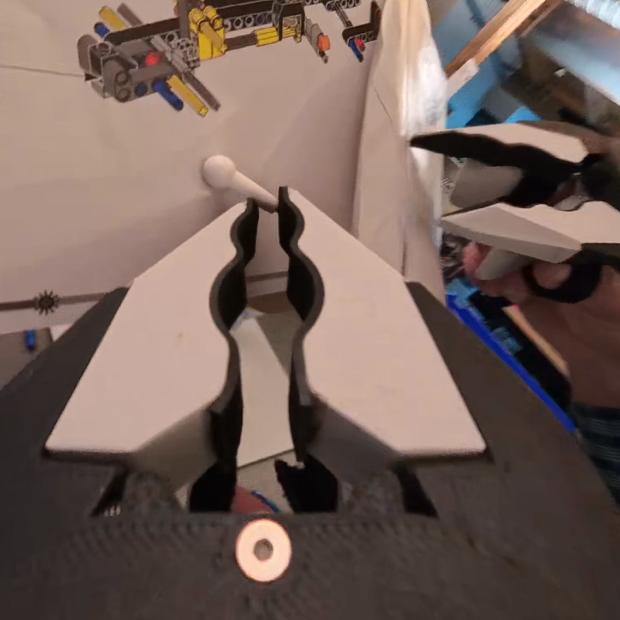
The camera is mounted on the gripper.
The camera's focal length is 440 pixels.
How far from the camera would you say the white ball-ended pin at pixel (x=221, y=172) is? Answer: 13.5 centimetres.
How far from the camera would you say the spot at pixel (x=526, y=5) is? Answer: 403.1 centimetres.
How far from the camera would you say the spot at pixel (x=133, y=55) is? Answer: 11.5 centimetres.
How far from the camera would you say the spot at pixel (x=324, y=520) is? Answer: 5.7 centimetres.
